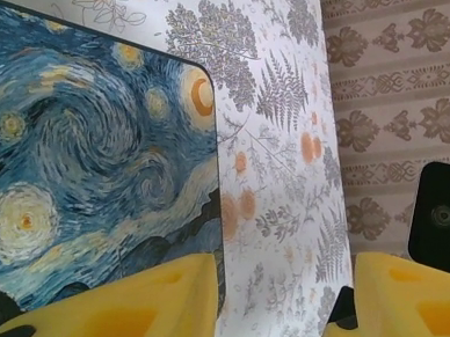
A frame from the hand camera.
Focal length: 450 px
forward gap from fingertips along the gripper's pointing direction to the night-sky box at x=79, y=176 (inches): 2.3
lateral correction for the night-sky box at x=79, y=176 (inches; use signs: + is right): -2.8
